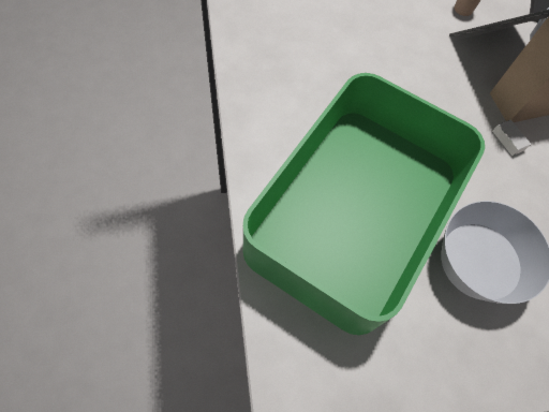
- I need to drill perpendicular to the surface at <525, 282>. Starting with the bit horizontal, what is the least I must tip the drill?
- 19°
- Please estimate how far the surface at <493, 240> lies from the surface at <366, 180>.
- 0.17 m
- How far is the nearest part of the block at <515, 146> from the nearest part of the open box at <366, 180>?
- 0.09 m
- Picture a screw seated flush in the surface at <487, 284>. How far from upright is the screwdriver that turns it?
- 0°
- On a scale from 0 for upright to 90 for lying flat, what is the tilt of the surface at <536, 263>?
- 17°
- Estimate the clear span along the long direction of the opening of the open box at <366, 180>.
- 0.26 m
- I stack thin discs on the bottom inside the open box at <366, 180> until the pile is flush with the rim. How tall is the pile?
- 0.08 m
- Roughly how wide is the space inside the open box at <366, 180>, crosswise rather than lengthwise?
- 0.17 m
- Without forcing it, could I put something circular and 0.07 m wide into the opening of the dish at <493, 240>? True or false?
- True
